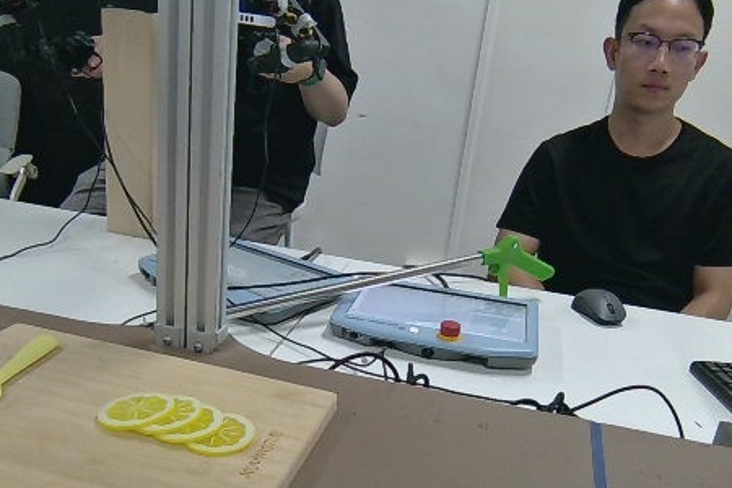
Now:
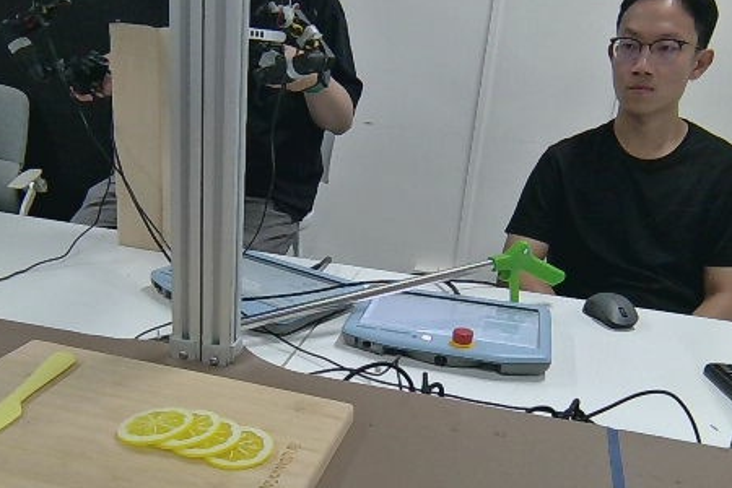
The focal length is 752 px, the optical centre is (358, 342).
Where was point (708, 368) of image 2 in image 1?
[694, 365]
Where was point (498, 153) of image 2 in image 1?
[492, 149]
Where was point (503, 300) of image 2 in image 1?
[492, 294]
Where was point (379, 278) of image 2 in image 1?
[368, 270]
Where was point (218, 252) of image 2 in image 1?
[204, 239]
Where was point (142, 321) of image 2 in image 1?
[129, 308]
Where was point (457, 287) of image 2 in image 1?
[447, 280]
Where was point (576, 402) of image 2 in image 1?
[561, 396]
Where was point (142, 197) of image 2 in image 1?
[131, 184]
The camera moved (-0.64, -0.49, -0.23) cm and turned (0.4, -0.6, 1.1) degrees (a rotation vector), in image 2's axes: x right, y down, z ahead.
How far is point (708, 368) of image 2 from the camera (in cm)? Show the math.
In image 1: (694, 365)
Lens distortion: small
With the camera's turn undone = (694, 365) rotated by (-0.4, 0.6, -1.1) degrees = (704, 364)
Shift in x = 704 − 708 = -4 px, too small to triangulate
Depth by eye ≈ 109.5 cm
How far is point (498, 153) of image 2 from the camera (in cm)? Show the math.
In image 1: (492, 149)
Lens distortion: small
With the camera's turn undone = (492, 149) rotated by (-0.4, 0.6, -1.1) degrees = (496, 152)
Shift in x = 496 − 498 = -2 px, too small to triangulate
Depth by eye ≈ 247.9 cm
